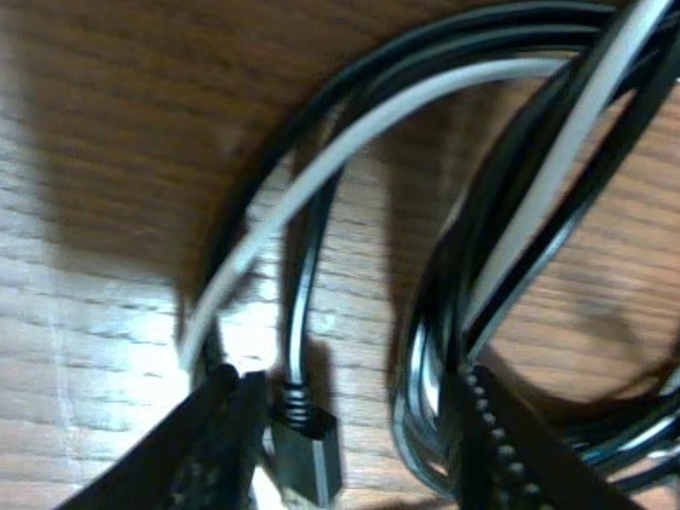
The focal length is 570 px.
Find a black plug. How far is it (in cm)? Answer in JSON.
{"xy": [306, 425], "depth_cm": 11.2}
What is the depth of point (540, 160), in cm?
8.7
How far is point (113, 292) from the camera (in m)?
0.100
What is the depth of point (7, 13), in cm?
8.0
